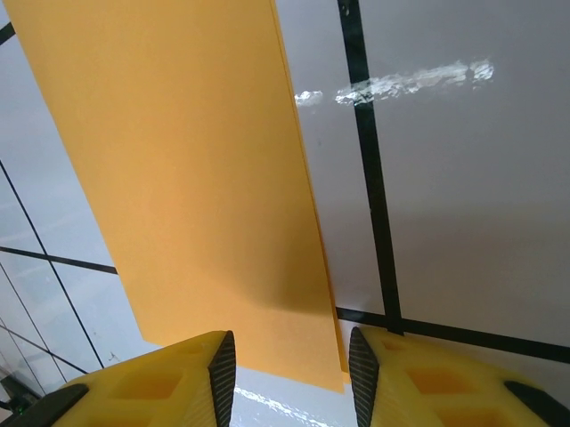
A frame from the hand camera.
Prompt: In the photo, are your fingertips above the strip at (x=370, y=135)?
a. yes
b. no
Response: b

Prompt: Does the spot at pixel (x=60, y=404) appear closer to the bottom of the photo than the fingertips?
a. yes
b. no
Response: a

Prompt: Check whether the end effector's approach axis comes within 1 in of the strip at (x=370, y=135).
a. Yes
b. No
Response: b

